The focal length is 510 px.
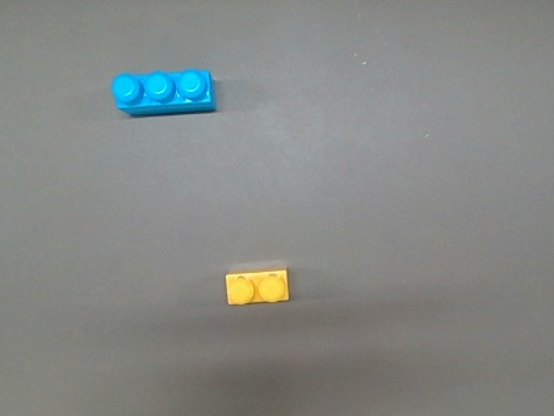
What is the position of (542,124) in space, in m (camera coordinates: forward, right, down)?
(0.541, 0.283, -0.089)

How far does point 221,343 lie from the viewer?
55.2cm

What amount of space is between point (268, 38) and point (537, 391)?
0.486 meters

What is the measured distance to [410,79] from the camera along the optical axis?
0.543 m

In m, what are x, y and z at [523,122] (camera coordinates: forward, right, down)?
(0.541, 0.262, -0.090)

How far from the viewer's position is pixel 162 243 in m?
0.551

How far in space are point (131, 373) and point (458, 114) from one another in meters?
0.452

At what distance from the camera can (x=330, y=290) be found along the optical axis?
1.799ft

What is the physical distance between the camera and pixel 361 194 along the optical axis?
1.792 ft

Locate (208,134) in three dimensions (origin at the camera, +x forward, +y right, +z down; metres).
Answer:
(0.548, -0.072, -0.077)

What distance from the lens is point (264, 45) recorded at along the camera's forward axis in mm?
545

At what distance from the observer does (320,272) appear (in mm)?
548

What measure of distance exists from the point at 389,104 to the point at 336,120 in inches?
2.27

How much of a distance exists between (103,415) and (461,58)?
55.0 centimetres

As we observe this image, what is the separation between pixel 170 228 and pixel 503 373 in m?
0.401

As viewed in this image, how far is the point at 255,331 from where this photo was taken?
551 mm

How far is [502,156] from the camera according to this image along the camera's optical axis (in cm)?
54.2

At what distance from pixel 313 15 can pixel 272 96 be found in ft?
0.305
